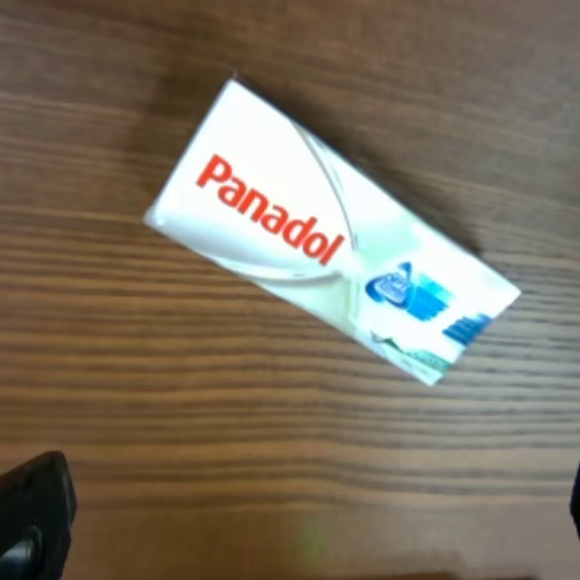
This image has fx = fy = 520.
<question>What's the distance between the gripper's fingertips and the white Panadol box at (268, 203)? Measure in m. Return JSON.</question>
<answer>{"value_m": 0.089}</answer>
